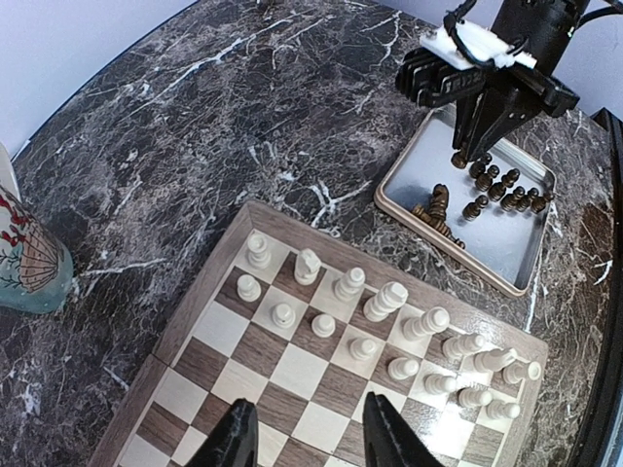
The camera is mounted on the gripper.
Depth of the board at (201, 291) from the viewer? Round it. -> 0.23 m
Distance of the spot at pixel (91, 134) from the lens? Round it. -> 0.32 m
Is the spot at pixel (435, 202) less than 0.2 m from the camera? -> nope
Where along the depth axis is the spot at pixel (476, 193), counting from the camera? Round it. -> 0.31 m
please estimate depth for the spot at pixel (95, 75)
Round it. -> 0.39 m
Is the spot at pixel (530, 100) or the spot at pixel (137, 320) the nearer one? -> the spot at pixel (530, 100)
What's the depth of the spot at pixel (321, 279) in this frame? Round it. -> 0.24 m
